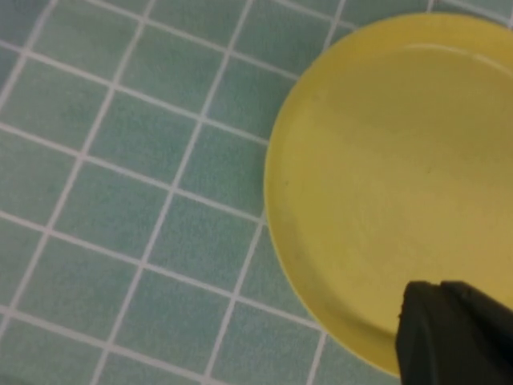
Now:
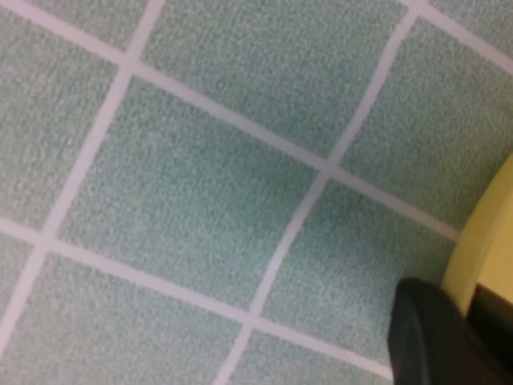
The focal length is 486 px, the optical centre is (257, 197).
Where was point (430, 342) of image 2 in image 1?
on the gripper
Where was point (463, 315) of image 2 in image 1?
on the gripper
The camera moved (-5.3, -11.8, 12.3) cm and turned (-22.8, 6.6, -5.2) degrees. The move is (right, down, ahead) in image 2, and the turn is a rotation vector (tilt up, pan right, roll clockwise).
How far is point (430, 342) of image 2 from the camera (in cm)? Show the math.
Same point in image 1: it moves with the camera, so can't triangulate
Estimated depth ≈ 8.5 cm
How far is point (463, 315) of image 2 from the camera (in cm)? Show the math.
Same point in image 1: it moves with the camera, so can't triangulate
Estimated depth ≈ 9.9 cm
